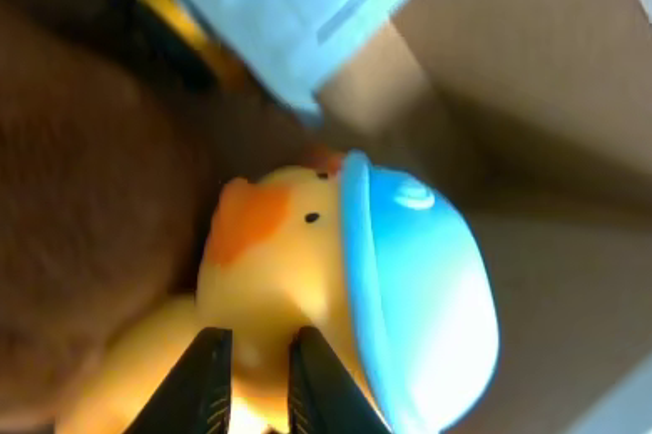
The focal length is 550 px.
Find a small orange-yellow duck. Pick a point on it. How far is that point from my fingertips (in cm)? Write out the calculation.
Where the fingertips would meet: pixel (245, 356), depth ~ 9.5 cm
Small orange-yellow duck: pixel (341, 256), depth ~ 9.5 cm
Forward = object depth - fingertip depth = 9.5 - 9.5 = 0.0 cm
Right of the fingertips ~ 1.7 cm
Down from the fingertips ~ -1.8 cm
Straight-line distance = sqrt(forward**2 + right**2 + down**2) = sqrt(0.0**2 + 1.7**2 + (-1.8)**2) = 2.5 cm
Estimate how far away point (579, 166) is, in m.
0.137
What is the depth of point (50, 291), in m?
0.088
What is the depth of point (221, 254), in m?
0.104
